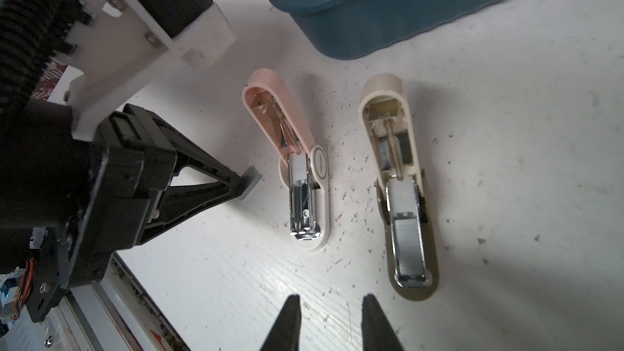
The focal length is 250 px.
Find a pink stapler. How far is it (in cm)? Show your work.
Location: (267, 97)
Edge pixels: (263, 69), (325, 242)
Apparent size = √((325 - 263)² + (242 - 69)²) = 184 px
Physical size ≈ 10.7 cm
Depth = focal length · physical size / apparent size = 250 · 10.7 / 184 = 14.5 cm
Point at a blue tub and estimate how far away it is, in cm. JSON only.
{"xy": [359, 0], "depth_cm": 13.9}
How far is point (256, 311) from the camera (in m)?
0.174
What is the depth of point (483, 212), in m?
0.137
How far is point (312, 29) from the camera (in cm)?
16.5
